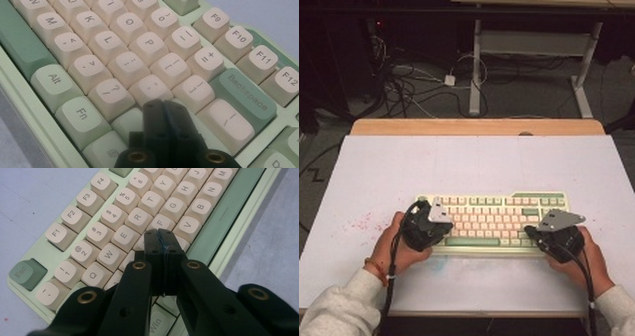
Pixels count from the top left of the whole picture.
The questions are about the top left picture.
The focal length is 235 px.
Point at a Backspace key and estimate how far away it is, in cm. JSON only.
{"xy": [242, 98], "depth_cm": 12.2}
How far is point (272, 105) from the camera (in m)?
0.121
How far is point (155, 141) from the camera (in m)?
0.077
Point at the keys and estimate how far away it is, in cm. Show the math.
Location: (92, 44)
Edges: (94, 52), (117, 37)
Span in pixels = sqrt((117 - 94)^2 + (52 - 37)^2) = 27 px
True span ≈ 1.6 cm
Distance = focal length * true span / span in pixels = 235 * 1.6 / 27 = 13.9 cm
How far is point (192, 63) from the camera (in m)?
0.132
